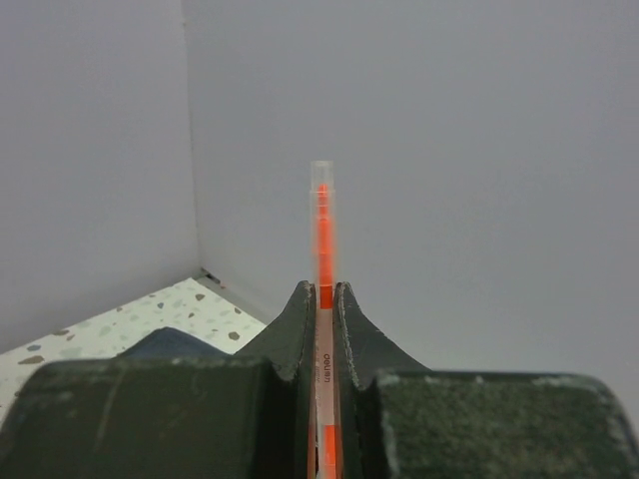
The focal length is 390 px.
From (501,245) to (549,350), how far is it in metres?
0.105

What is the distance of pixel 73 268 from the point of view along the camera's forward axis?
55.0cm

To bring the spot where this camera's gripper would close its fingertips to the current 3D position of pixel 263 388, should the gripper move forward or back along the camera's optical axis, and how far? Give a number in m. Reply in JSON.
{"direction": "back", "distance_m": 0.112}

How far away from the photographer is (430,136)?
1.214ft

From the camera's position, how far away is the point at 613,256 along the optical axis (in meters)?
0.302

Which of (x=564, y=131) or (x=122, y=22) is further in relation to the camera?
(x=122, y=22)

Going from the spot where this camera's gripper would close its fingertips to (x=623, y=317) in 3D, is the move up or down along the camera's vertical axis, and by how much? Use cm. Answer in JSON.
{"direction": "down", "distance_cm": 4.0}

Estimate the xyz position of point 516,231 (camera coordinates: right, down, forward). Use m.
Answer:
(0.167, -0.013, 0.344)

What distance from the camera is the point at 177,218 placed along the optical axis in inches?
25.75

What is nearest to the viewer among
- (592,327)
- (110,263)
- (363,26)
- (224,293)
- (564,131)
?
(564,131)

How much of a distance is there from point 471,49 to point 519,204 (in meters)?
0.136

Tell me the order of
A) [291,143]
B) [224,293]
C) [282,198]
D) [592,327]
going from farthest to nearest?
[224,293], [282,198], [291,143], [592,327]

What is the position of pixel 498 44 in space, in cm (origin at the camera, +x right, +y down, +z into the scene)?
(13.7, -16.1, 31.1)

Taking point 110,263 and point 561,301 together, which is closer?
point 561,301

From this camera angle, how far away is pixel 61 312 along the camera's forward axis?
55.2cm

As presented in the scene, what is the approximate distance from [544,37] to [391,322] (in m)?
0.316

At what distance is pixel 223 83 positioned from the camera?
0.539m

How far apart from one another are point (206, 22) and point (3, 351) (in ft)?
1.667

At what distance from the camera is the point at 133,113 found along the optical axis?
548 millimetres

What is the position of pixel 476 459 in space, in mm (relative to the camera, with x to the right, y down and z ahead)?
(11, 16, 29)

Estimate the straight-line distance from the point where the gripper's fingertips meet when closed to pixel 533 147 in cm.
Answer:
25.7

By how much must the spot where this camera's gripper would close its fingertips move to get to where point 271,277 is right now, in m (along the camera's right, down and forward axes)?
(-0.084, 0.031, 0.447)

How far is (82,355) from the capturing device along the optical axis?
0.486 meters

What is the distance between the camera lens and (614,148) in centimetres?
28.3

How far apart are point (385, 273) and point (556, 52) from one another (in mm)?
261

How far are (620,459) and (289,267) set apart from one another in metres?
0.539
